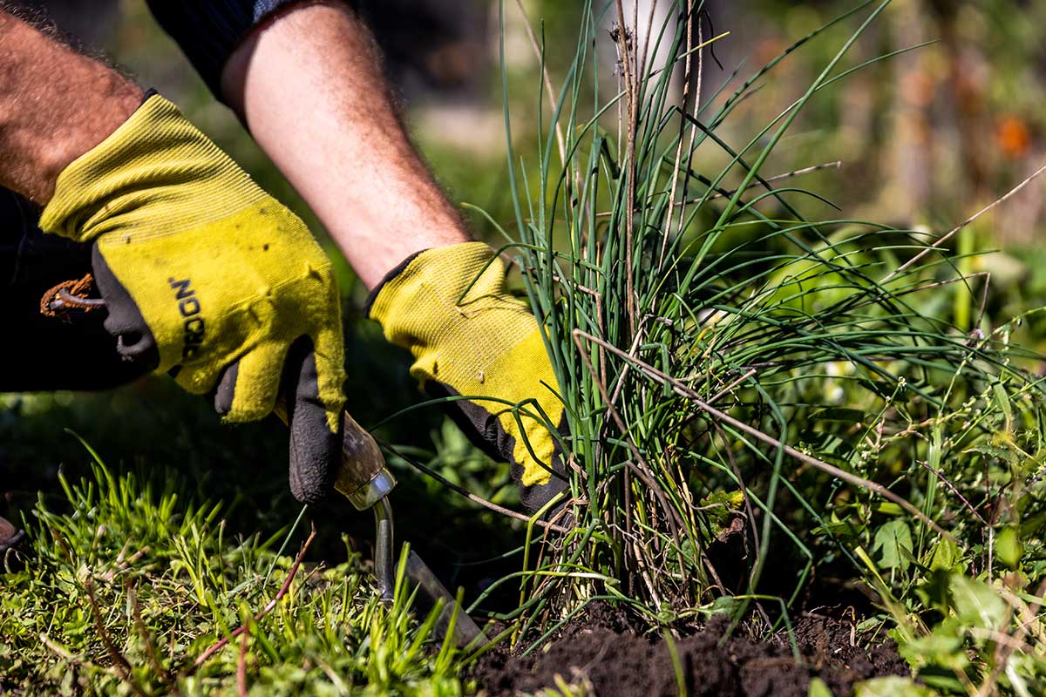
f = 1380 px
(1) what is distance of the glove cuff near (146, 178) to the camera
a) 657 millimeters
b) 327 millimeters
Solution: a
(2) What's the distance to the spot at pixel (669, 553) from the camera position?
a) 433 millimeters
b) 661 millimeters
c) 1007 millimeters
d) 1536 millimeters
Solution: b
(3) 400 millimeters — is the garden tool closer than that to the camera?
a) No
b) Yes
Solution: a
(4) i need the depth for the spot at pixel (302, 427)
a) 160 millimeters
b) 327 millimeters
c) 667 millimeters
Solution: c
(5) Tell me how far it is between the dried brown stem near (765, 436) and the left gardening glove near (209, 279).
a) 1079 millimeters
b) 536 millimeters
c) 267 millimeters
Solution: c
